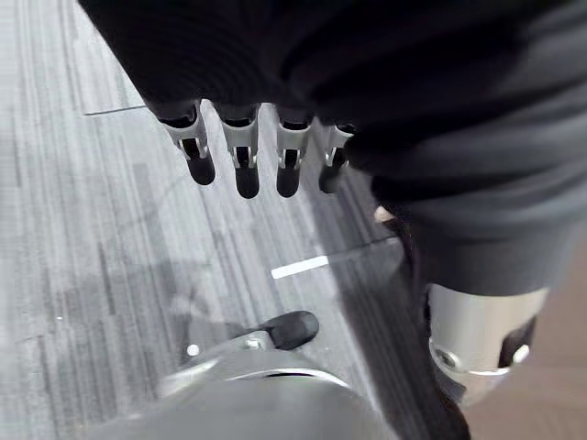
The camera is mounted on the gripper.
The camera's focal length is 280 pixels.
Depth estimate for the spot at (36,240), please. 0.557 meters
How far from the camera would you say the spot at (6,177) is? 0.582 meters
Give me the range from the camera to the spot at (527,284). 0.064 meters
